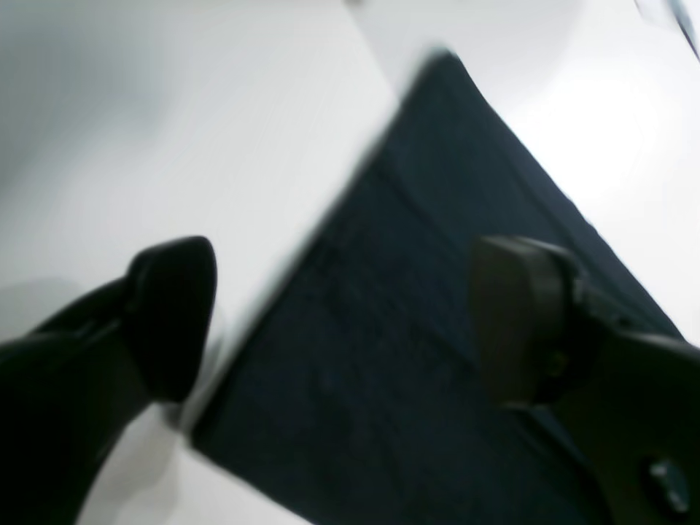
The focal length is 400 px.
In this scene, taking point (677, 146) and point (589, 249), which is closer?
point (589, 249)

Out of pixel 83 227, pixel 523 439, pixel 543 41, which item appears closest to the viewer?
pixel 83 227

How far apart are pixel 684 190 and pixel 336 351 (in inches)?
20.32

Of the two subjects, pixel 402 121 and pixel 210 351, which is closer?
pixel 210 351

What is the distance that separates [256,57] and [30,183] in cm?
14.3

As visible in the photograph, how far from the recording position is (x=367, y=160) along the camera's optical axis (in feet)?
0.863

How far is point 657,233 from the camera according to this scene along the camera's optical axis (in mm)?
422

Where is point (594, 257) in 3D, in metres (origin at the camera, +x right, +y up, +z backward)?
(0.219, 0.005, -0.354)

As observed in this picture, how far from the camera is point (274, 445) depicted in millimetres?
191

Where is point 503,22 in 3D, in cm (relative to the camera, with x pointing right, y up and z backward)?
(15.2, 23.7, -39.3)

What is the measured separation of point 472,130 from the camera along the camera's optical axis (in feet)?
1.061

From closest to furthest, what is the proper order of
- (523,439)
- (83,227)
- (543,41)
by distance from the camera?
1. (83,227)
2. (523,439)
3. (543,41)

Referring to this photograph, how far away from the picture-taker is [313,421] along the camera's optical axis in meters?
0.202

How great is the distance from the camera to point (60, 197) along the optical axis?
176 mm

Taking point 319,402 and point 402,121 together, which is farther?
point 402,121

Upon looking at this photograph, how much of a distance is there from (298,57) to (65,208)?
167 mm

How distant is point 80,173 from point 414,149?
0.671ft

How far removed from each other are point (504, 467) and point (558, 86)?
369 millimetres

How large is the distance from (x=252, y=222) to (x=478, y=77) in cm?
25.3

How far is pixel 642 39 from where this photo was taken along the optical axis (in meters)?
0.558

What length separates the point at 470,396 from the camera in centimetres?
25.1

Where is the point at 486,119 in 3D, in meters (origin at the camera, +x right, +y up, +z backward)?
(0.116, 0.121, -0.336)

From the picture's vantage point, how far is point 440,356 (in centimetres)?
24.8
